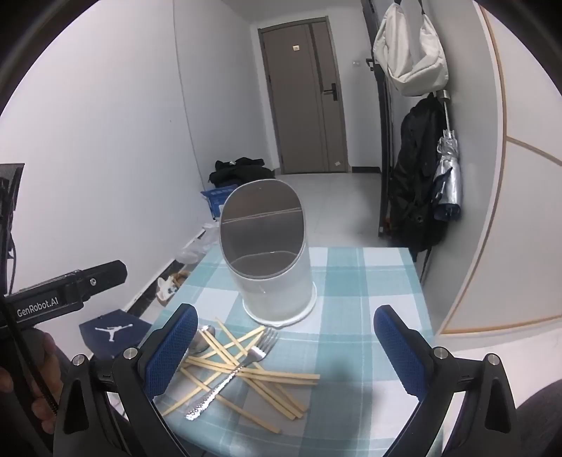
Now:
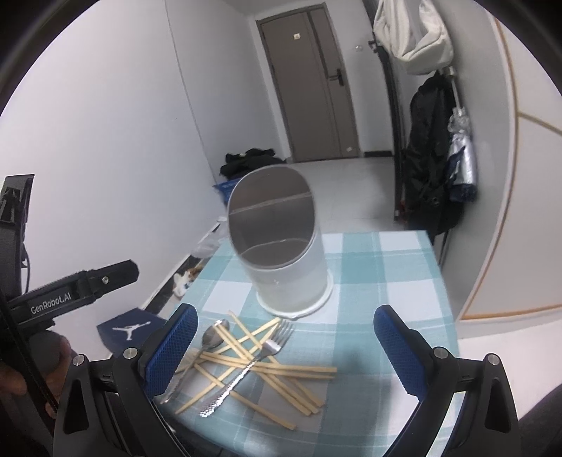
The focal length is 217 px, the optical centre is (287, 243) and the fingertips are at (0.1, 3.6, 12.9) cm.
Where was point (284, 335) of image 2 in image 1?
[269, 342]
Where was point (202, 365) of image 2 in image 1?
[188, 369]
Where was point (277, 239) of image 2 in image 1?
[267, 251]
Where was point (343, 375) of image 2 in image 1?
[325, 383]
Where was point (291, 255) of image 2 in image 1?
[279, 267]
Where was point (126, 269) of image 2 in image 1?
[115, 270]
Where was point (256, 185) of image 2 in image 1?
[249, 197]
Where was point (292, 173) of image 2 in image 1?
[284, 187]
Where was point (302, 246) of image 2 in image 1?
[291, 258]
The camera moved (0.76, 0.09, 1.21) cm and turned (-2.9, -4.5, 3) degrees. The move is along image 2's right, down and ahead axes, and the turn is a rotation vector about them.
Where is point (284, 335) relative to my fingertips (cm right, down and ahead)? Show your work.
In image 1: (269, 342)
Lens distortion: small
Corrected for the turn = (269, 342) rotated by (2.9, 4.5, -3) degrees = (291, 329)
Parallax in x = 291 − 284 = 7 px, too small to triangulate
Depth by eye ≈ 27.3 cm
Right of the camera ≈ -0.4 cm
Down from the camera ≈ 12.2 cm
Offset = (right, down, depth) − fingertips = (-0.4, 12.2, 27.3) − (0.1, 3.6, 12.9) = (-0.5, 8.6, 14.4) cm
Would closing now pinch that exact spot? no
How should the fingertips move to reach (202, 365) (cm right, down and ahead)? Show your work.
In image 1: (188, 369)
Lens distortion: too large to triangulate
Depth by eye ≈ 25.1 cm
Right of the camera ≈ -11.8 cm
Down from the camera ≈ 16.9 cm
Offset = (right, down, depth) − fingertips = (-11.8, 16.9, 25.1) − (0.1, 3.6, 12.9) = (-11.9, 13.3, 12.2) cm
Would closing now pinch that exact spot? no
